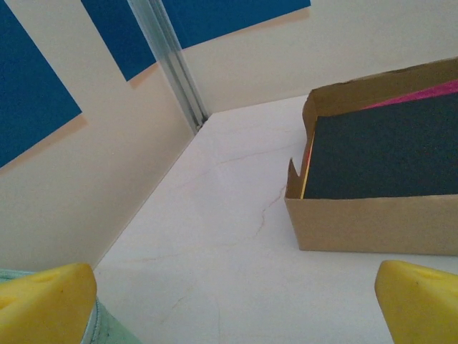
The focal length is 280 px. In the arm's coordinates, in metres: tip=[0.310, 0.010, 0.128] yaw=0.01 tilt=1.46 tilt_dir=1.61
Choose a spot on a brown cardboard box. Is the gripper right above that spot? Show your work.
Brown cardboard box: pixel (398, 225)
Spot straight below the gripper: below the picture
Error right in the picture ≈ 0.089 m
Error up in the picture ≈ 0.078 m
Picture right, in the arm's axes = (cos(yaw), sin(yaw)) = (cos(0.01), sin(0.01)) = (1.000, 0.010)
Picture up, in the arm's axes = (-sin(yaw), cos(yaw)) = (-0.010, 1.000)
Move = error right × picture right + error up × picture up = 0.089 × (1.000, 0.010) + 0.078 × (-0.010, 1.000) = (0.088, 0.079) m
Target = tip + move = (0.310, 0.010) + (0.088, 0.079) = (0.398, 0.089) m
Length of the move = √(0.088² + 0.079²) = 0.118 m
Lined up (within 0.02 m)? 0.118 ≥ 0.02, so no
